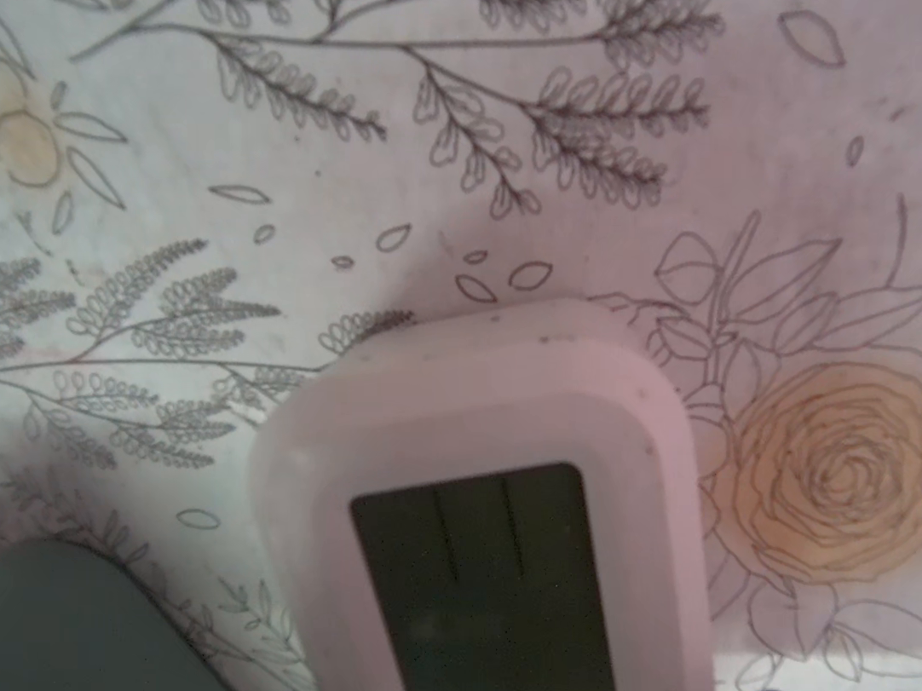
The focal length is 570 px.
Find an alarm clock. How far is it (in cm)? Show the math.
Pixel: (475, 499)
Edge pixels: (310, 665), (705, 594)
Size in pixels = √((705 − 310)² + (665 − 594)²) = 401 px
Actual size ≈ 5.3 cm
Depth = focal length × actual size ÷ size in pixels = 570 × 5.3 ÷ 401 = 7.5 cm
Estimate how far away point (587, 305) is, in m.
0.087
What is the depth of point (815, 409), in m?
0.093
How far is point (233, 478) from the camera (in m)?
0.104
